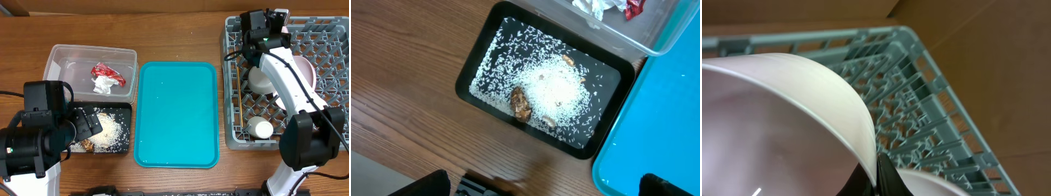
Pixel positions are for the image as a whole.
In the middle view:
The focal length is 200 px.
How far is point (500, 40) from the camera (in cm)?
37.5
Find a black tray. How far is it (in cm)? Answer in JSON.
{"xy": [471, 79], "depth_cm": 37.9}
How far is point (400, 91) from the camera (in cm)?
38.6
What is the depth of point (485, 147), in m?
0.384
